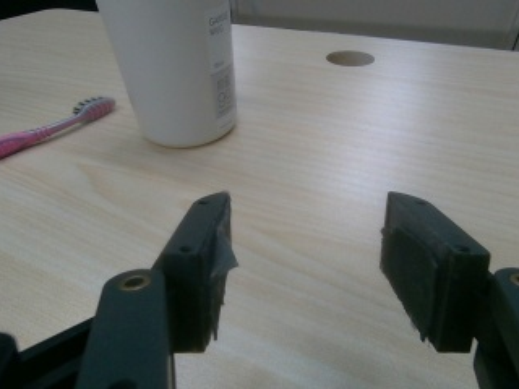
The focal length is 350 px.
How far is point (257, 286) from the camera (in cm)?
14.9
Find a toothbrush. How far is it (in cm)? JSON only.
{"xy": [93, 109], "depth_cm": 26.8}
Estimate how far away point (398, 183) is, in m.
0.198
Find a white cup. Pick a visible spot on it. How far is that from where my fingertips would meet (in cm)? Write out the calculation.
Where the fingertips would meet: pixel (302, 215), depth ≈ 11.2 cm
White cup: pixel (169, 34), depth ≈ 18.7 cm
Ahead = object depth − fingertip depth = 18.7 − 11.2 = 7.5 cm
Right of the fingertips ≈ -6.5 cm
Down from the fingertips ≈ -9.1 cm
Distance = √(ahead² + right² + down²) = √(7.5² + (-6.5)² + (-9.1)²) = 13.5 cm
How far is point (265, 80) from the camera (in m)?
0.320
